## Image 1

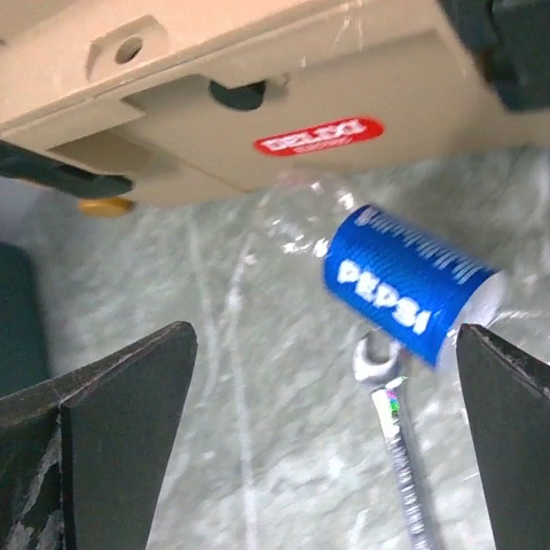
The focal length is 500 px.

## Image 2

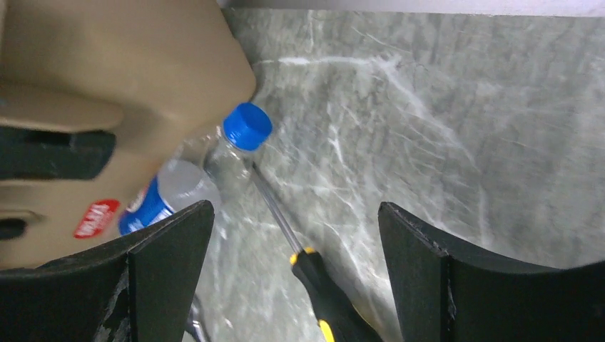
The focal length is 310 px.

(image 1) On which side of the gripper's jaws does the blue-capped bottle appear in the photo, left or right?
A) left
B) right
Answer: B)
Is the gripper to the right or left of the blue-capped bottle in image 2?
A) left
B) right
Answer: B)
